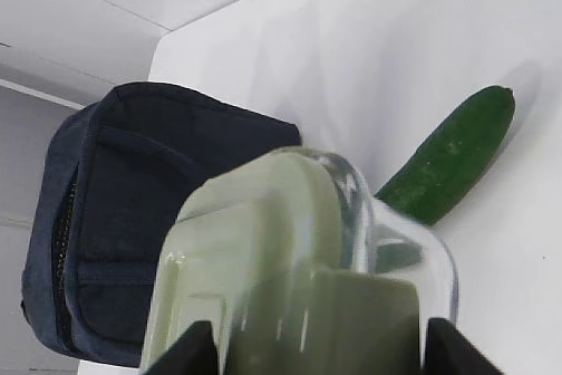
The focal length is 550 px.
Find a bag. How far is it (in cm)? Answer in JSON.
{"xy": [127, 159], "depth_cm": 41.6}
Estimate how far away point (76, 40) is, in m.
1.013
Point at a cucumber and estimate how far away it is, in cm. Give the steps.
Position in the image: (447, 164)
Opposite edges: (432, 133), (479, 175)
Apparent span = √((479 − 432)² + (175 − 133)²) = 63 px
Physical span ≈ 4.0 cm
Depth = focal length × physical span / apparent span = 550 × 4.0 / 63 = 34.9 cm
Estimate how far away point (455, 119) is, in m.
0.341
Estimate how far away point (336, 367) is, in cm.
10.3
